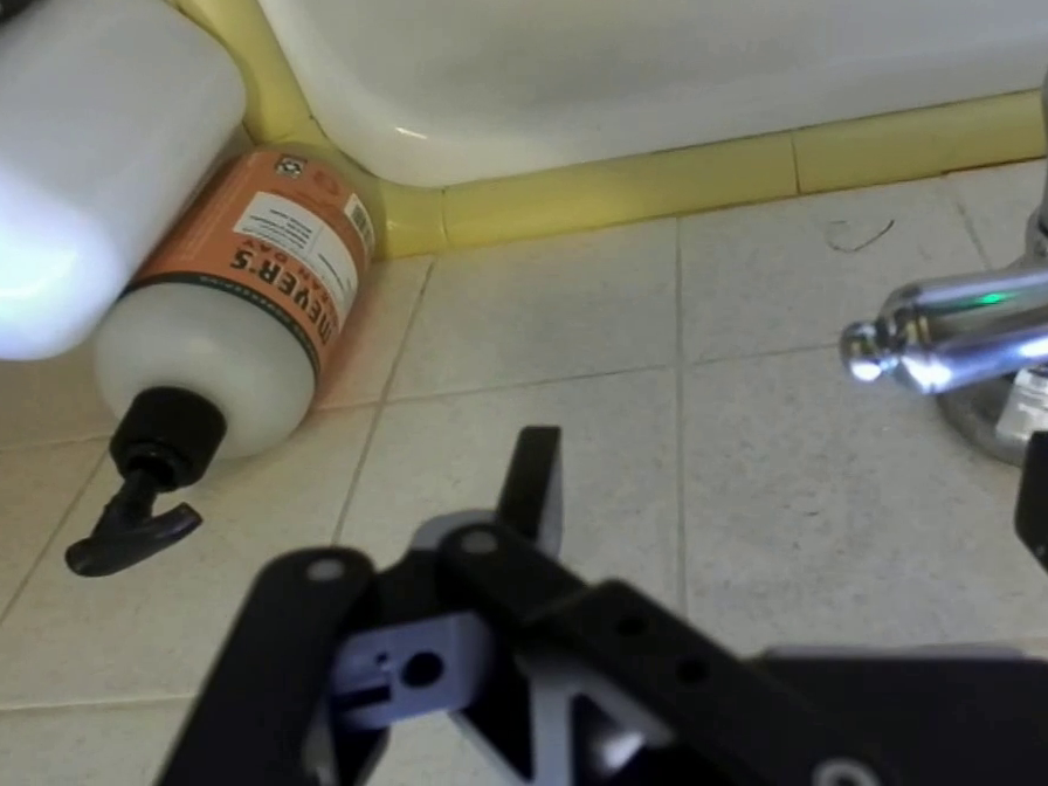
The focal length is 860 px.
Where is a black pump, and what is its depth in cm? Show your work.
Position in the image: (170, 433)
Endpoints: (120, 570), (193, 393)
Apparent span = sqrt((193 - 120)^2 + (570 - 393)^2) = 191 px
Actual span ≈ 5.8 cm
Depth = focal length * actual span / apparent span = 860 * 5.8 / 191 = 26.1 cm
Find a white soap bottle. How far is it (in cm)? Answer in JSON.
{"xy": [216, 333], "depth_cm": 26.6}
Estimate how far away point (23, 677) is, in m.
0.25
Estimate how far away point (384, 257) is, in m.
0.38
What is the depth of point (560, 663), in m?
0.09
